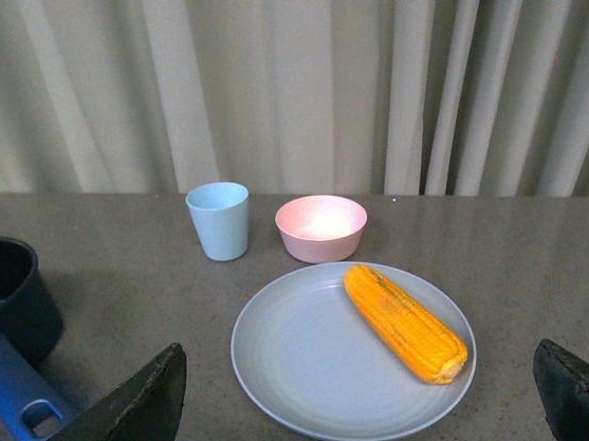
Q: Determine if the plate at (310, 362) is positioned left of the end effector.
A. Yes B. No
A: A. Yes
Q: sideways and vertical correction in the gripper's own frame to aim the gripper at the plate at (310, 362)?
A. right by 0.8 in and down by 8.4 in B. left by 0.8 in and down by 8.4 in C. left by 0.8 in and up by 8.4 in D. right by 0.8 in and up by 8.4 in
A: B. left by 0.8 in and down by 8.4 in
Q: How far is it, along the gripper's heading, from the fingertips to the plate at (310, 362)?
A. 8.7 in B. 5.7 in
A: A. 8.7 in
